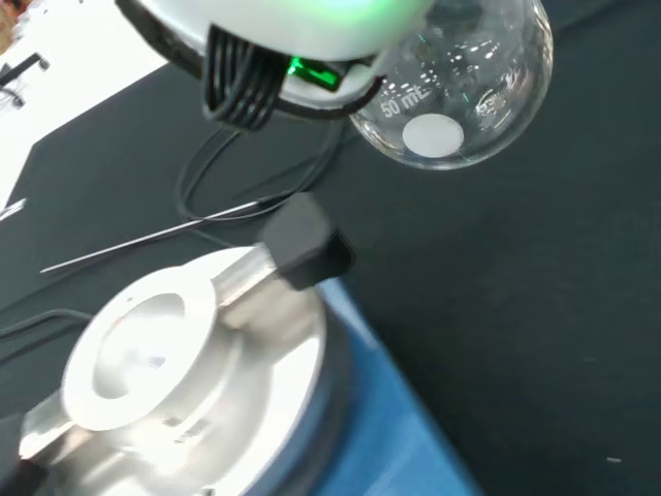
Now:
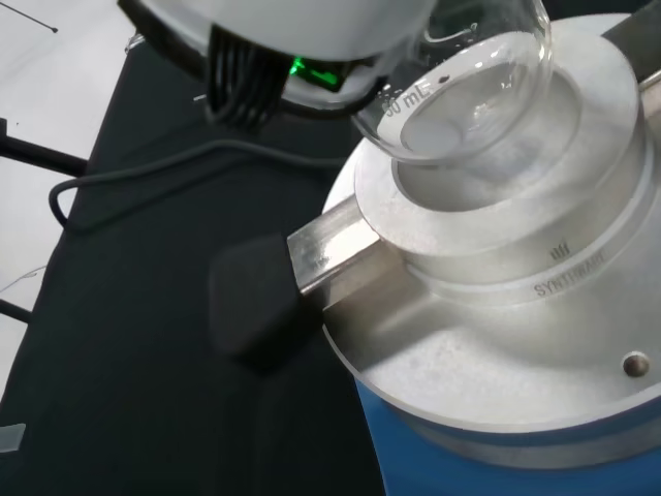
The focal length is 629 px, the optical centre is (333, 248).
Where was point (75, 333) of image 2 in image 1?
out of view
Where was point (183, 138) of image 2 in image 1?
[27, 308]
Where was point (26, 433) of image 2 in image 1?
out of view
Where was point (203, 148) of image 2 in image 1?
[41, 317]
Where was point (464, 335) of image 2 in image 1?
[133, 481]
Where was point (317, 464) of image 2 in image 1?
out of view
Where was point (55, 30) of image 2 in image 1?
out of view
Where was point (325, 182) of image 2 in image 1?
hidden
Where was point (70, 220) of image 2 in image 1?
out of view
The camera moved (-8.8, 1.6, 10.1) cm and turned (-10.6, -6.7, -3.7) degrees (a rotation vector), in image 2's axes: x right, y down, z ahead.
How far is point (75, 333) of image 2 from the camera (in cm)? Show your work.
In image 1: out of view, so can't triangulate
Depth by eye ≈ 43.6 cm
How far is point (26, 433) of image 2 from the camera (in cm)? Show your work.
In image 1: out of view, so can't triangulate
Depth by eye ≈ 40.6 cm
